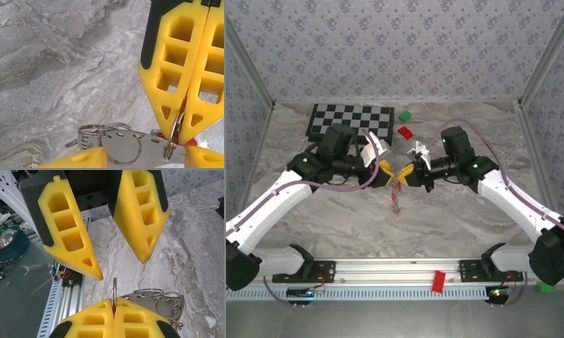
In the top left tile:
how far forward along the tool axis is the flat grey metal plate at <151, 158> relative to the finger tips The flat grey metal plate at <151, 158>: 0.025 m.
